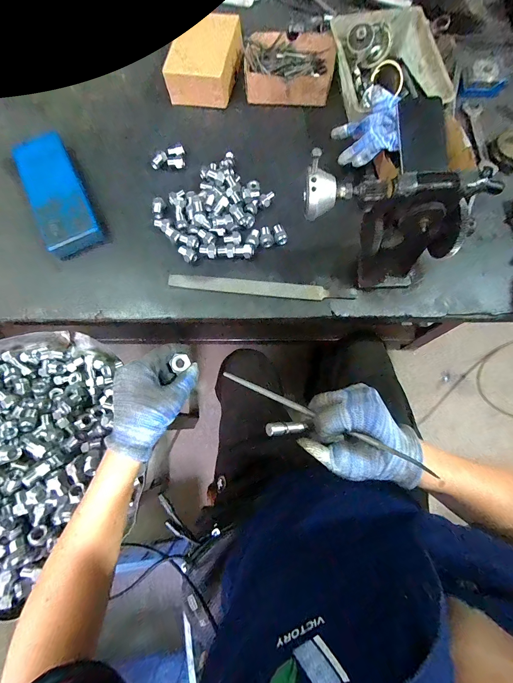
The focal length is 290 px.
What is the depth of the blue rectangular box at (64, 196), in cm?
51.5
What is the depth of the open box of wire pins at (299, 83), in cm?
58.2
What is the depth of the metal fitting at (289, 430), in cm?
26.0
